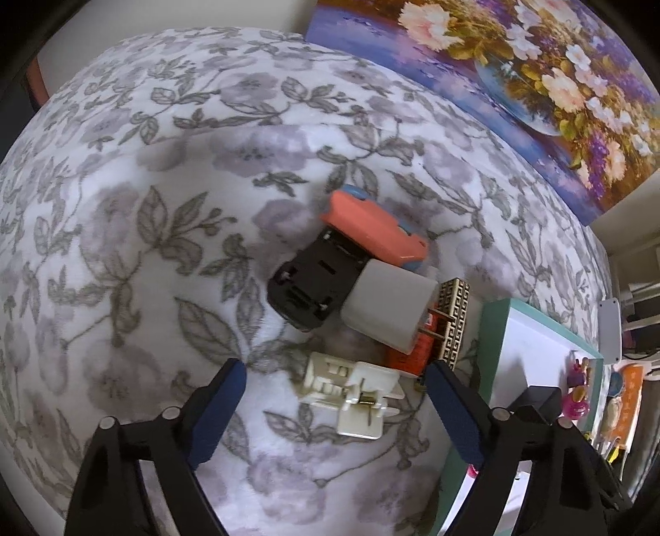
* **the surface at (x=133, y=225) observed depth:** 135 millimetres
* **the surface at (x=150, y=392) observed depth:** 118 millimetres
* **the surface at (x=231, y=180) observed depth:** 160 millimetres
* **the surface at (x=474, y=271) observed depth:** 190 millimetres
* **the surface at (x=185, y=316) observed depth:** 135 millimetres
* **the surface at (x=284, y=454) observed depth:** 130 millimetres
